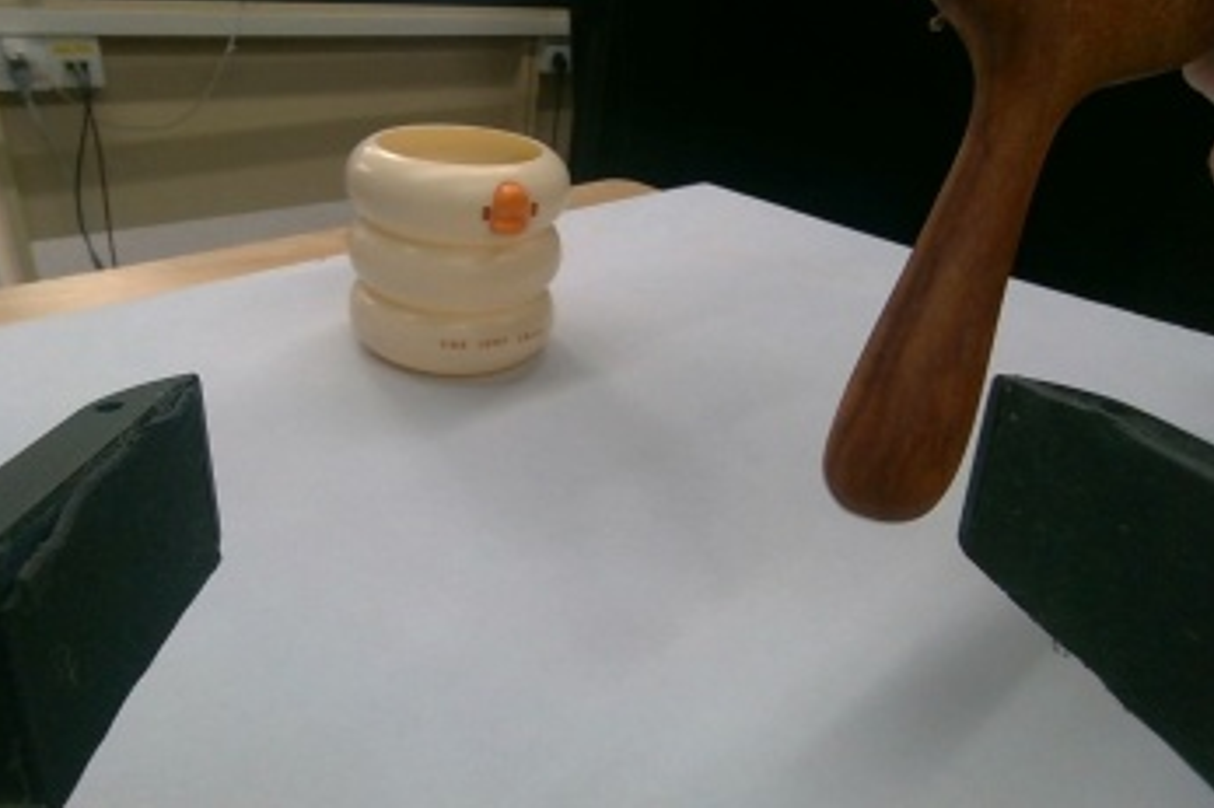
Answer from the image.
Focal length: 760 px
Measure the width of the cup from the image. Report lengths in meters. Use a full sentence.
Measured across, the cup comes to 0.096 metres.

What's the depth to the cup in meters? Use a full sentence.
From the viewpoint of this photo, the cup is 0.317 metres away.

